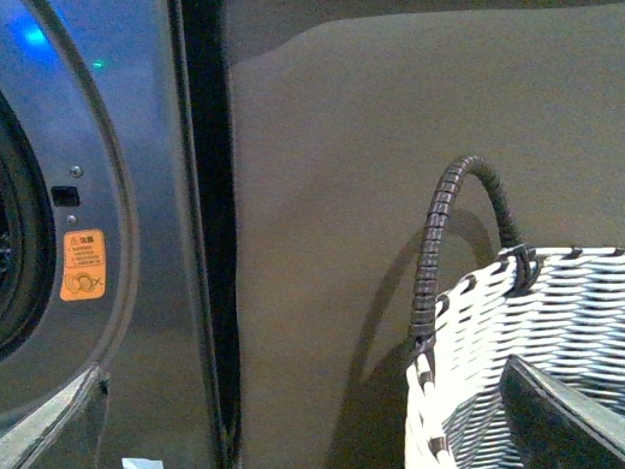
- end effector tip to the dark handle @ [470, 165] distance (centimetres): 21.4
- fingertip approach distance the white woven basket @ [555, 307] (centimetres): 22.3
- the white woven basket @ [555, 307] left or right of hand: right
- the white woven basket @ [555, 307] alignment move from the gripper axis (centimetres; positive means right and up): (22.3, -14.0)
